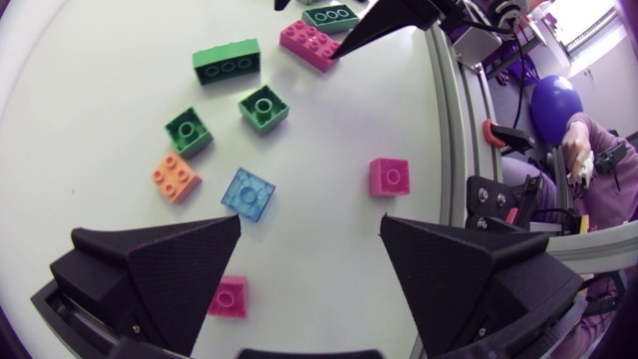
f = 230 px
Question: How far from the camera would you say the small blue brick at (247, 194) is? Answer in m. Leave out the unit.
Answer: 0.167

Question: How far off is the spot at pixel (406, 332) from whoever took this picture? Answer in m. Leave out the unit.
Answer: 0.172

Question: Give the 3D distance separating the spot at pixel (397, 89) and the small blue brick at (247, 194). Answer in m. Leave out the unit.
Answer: 0.198

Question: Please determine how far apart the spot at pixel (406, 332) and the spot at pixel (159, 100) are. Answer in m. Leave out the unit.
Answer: 0.350

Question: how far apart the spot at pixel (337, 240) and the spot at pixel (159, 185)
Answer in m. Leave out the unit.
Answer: 0.156

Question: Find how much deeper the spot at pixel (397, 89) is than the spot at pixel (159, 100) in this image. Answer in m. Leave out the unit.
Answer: 0.051

